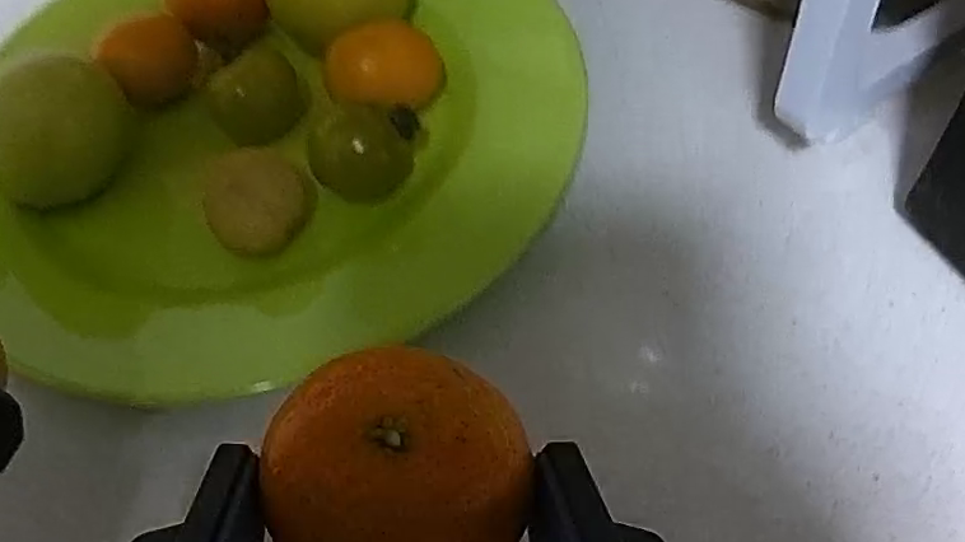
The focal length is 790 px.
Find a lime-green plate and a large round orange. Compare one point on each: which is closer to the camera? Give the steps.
Lime-green plate: pixel (112, 298), depth ≈ 20.6 cm
Large round orange: pixel (395, 481), depth ≈ 10.1 cm
Depths: 10.1 < 20.6
Closer: large round orange
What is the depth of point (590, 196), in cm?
22.5
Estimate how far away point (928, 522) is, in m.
0.152
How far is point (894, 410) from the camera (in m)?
0.171
